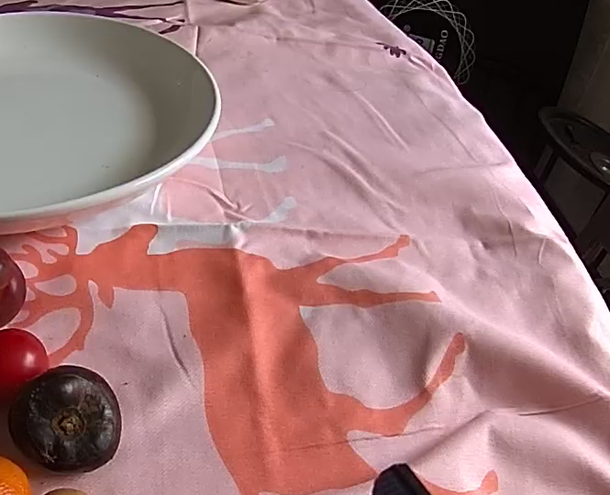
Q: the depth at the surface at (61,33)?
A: 38.8 cm
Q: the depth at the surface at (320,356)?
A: 25.4 cm
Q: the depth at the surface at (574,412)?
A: 26.2 cm
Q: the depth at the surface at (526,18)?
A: 164.4 cm
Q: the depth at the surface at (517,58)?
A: 166.9 cm
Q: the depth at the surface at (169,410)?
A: 21.6 cm
